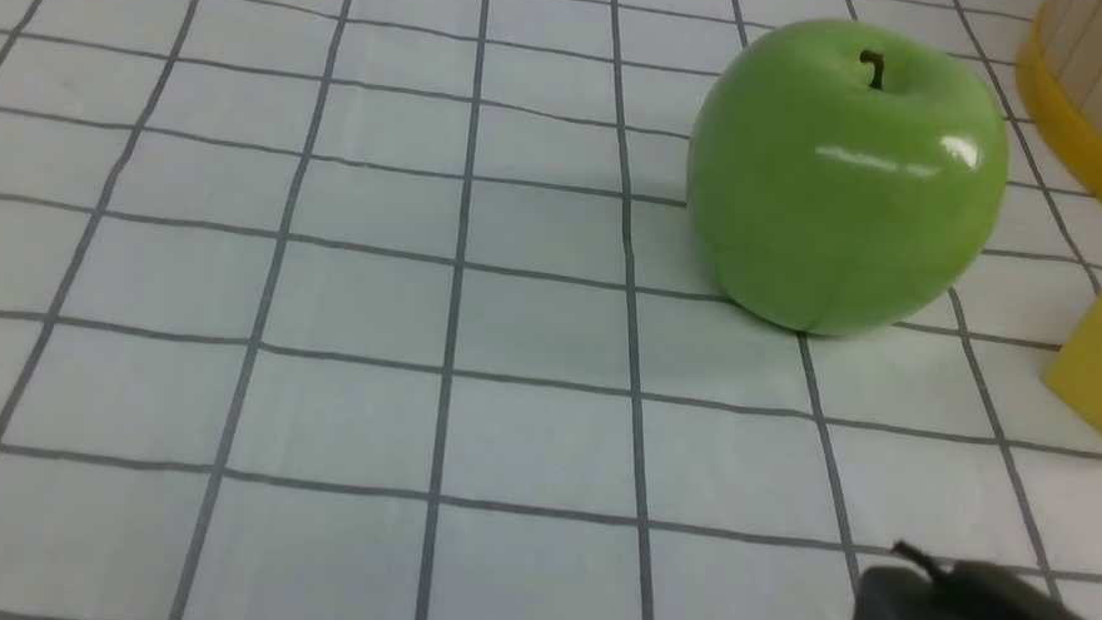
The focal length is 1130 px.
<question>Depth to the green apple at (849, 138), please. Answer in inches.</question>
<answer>It's 11 in away.</answer>
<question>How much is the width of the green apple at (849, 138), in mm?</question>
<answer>About 80 mm.</answer>
